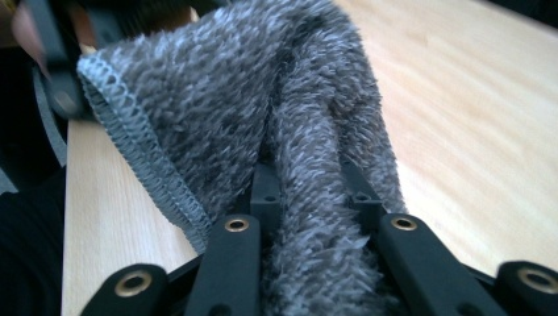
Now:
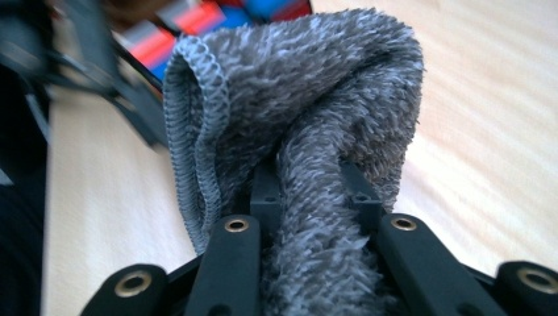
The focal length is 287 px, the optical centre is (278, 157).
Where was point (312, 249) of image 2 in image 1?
moved
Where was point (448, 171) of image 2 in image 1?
[426, 198]
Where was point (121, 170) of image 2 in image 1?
[133, 186]
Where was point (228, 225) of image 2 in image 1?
on the gripper
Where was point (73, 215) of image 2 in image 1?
[88, 226]
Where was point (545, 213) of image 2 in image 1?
[508, 239]
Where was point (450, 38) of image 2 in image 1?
[435, 74]
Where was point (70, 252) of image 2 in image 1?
[86, 260]
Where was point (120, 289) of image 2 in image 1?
on the gripper
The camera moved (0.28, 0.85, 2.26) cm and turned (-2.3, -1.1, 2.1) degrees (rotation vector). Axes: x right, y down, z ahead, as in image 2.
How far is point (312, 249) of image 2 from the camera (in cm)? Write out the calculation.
Match in image 1: it moved, so can't triangulate
Depth by eye: about 6.8 cm
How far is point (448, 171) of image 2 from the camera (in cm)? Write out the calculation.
Match in image 1: (426, 198)
Lens distortion: small
With the camera's turn undone = (426, 198) rotated by (2.3, 1.1, -2.1) degrees = (434, 181)
Shift in x = 434 - 448 = -14 px
Pixels from centre = 434 - 278 = 156 px
Depth = (focal length * move right - pixels from centre * move ahead) / shift = (287 * 0.28 - 156 * 2.26) / (-14) = (80.36 - 352.56) / (-14) = -272.2 / (-14) = 19.4 cm
